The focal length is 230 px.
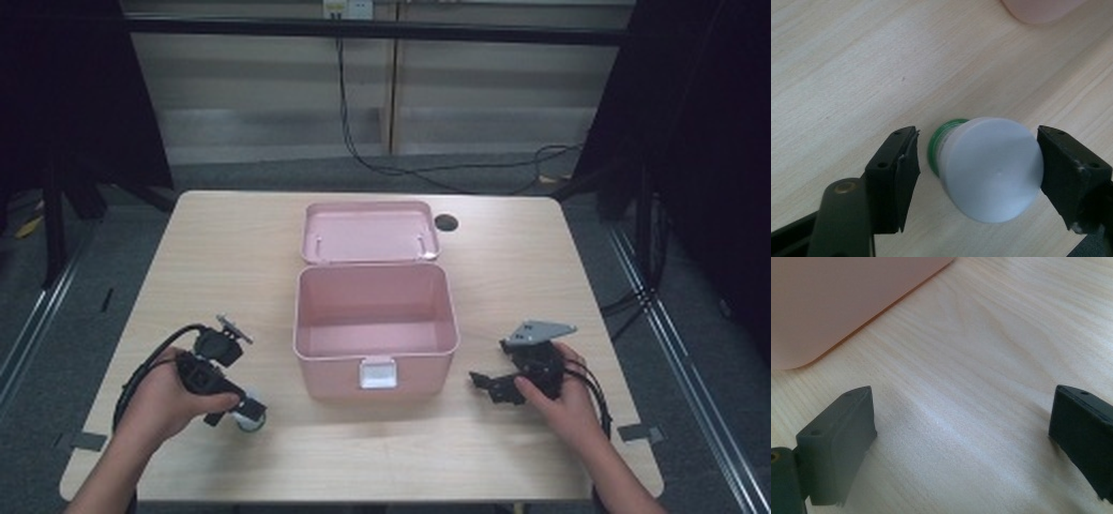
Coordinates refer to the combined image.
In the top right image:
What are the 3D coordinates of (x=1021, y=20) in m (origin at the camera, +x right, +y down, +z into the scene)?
(0.049, -0.066, 0.139)

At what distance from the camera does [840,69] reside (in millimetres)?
125

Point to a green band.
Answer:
(934,148)

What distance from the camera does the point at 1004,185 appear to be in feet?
0.29

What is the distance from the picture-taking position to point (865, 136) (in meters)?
0.13

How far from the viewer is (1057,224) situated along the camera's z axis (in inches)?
6.23

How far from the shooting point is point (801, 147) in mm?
124

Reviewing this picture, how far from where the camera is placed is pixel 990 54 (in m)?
0.14

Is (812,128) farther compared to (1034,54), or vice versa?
(1034,54)

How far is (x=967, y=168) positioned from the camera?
0.09m

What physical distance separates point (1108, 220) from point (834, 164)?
12.4 cm

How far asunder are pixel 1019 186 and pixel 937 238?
0.249 ft

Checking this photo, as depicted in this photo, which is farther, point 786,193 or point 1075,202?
point 786,193

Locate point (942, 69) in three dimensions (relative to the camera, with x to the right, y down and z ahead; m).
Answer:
(0.001, -0.035, 0.136)

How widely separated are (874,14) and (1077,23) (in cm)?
13.2

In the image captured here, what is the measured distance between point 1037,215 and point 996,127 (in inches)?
3.99

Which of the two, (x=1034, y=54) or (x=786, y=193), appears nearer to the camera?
(x=786, y=193)

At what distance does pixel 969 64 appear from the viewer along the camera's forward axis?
13.9cm
